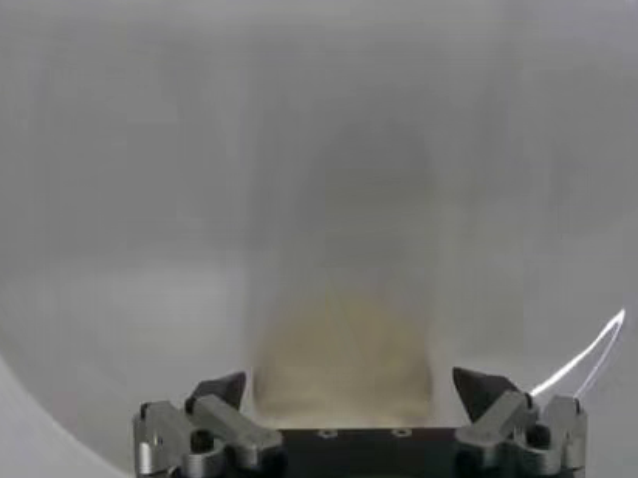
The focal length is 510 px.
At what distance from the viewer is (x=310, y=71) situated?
229 millimetres

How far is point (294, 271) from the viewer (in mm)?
233

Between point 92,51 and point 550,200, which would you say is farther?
point 550,200

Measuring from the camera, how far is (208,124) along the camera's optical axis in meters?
0.225

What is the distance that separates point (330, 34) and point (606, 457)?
0.261 metres

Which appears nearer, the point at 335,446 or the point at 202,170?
the point at 335,446

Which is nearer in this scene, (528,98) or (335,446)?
(335,446)

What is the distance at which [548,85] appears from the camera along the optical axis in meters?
0.236

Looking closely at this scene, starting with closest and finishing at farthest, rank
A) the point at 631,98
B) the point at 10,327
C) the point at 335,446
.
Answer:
the point at 335,446 < the point at 10,327 < the point at 631,98

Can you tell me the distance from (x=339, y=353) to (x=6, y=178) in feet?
0.546

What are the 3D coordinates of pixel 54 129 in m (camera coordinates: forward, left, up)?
(0.213, 0.108, 0.045)

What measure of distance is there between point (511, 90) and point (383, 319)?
12.4 cm

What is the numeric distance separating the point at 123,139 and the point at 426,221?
0.139m

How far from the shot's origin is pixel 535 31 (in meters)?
0.236

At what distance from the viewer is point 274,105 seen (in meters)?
0.229

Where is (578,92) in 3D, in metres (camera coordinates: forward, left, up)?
(0.237, -0.120, 0.068)

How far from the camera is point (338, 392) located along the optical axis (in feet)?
0.834

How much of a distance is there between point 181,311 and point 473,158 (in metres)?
0.151

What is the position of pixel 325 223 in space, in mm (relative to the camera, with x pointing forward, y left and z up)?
(234, -3, 7)

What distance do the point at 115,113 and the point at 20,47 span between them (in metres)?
0.041

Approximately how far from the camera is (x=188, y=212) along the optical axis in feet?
0.744

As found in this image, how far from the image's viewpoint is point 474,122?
238 millimetres

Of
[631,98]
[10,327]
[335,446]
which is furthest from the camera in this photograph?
[631,98]
